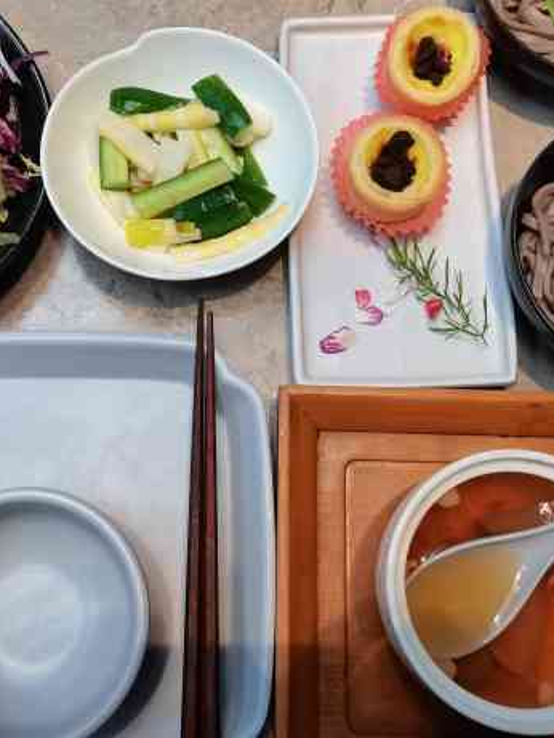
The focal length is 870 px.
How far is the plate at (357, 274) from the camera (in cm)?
47.2
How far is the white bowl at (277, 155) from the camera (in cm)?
46.1
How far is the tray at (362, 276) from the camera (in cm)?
47.2
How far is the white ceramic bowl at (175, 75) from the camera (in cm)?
46.1
